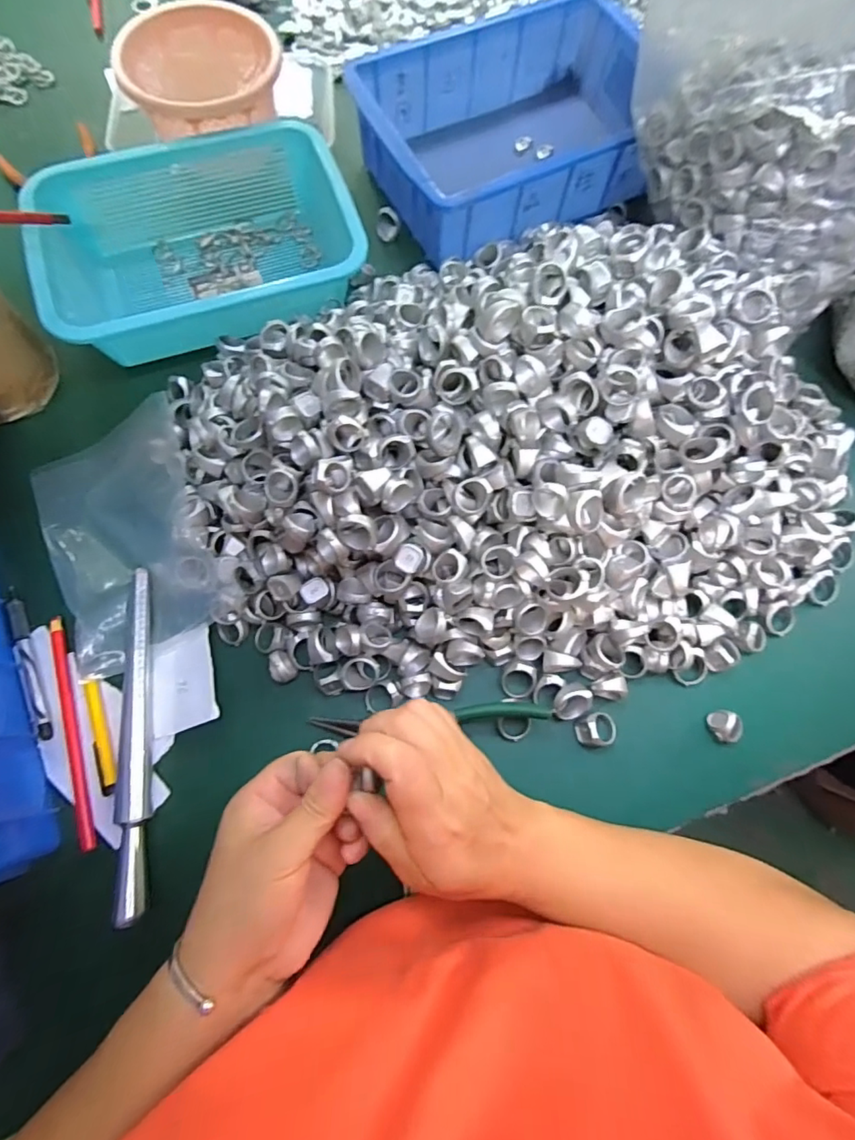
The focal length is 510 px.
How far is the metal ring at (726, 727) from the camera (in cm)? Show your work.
Edges: (706, 727), (743, 727)
Actual size parallel to the image plane ≈ 2.8 cm
Size in the image = 743 - 706 = 37 px
Depth = focal length · actual size / size in the image = 510 · 2.8 / 37 = 38.6 cm
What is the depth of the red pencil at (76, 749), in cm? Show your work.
Edges: (53, 618), (89, 851)
Actual size parallel to the image plane ≈ 17.2 cm
Size in the image = √((89 - 53)² + (851 - 618)²) = 236 px
Depth = focal length · actual size / size in the image = 510 · 17.2 / 236 = 37.2 cm
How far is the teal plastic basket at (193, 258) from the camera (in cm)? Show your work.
Edges: (28, 282), (352, 201)
Actual size parallel to the image plane ≈ 30.5 cm
Size in the image = √((352 - 28)² + (282 - 201)²) = 334 px
Depth = focal length · actual size / size in the image = 510 · 30.5 / 334 = 46.6 cm
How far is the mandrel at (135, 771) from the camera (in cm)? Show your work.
Edges: (135, 572), (135, 922)
Actual size parallel to the image plane ≈ 25.3 cm
Size in the image = 922 - 572 = 350 px
Depth = focal length · actual size / size in the image = 510 · 25.3 / 350 = 36.9 cm
